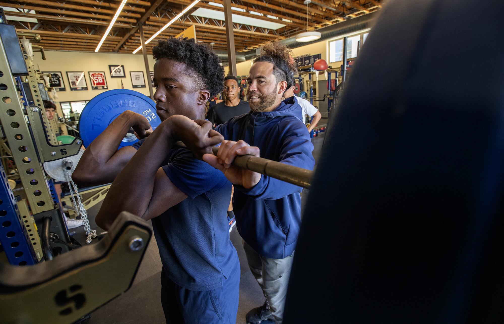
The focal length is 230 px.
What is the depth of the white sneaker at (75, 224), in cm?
286.7
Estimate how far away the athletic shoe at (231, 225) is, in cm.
274.0
